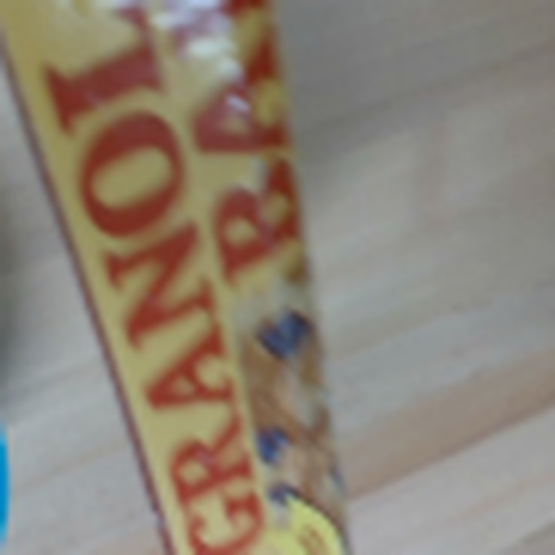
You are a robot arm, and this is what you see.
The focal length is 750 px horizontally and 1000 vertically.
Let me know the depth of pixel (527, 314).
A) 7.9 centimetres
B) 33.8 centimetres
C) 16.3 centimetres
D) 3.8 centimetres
B
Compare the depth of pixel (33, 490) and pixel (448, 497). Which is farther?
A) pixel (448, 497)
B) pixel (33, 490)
A
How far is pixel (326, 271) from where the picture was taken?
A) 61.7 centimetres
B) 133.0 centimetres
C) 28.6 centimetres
C
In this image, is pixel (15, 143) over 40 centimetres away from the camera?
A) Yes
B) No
B
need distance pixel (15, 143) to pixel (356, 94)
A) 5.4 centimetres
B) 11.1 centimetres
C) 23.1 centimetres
B
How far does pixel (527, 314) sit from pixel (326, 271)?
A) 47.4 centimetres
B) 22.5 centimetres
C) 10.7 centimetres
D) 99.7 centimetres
C
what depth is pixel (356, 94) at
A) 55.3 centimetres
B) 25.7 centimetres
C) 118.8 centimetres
B
